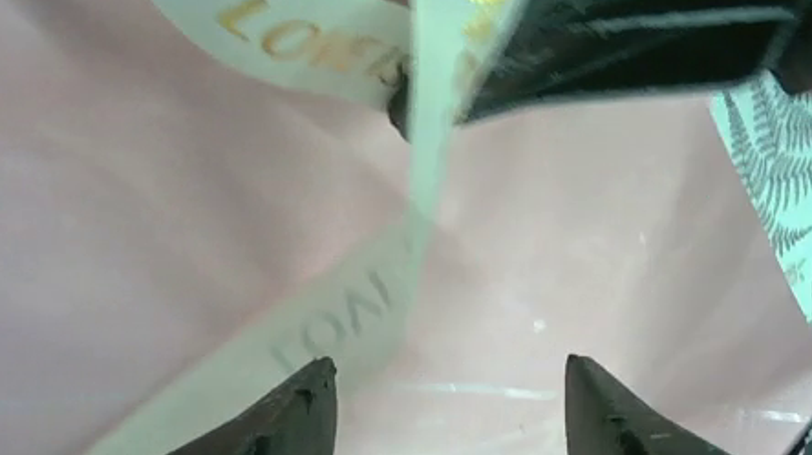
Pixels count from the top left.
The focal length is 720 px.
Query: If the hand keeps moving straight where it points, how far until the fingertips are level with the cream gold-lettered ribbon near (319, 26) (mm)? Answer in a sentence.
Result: Counting only the direction the gripper points, the cream gold-lettered ribbon near (319, 26) is ahead of the jaw tips by 29 millimetres.
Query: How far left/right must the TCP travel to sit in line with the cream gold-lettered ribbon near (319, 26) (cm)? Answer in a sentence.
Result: The off-center distance of the cream gold-lettered ribbon near (319, 26) from the gripper centerline is 2.1 centimetres to the left.
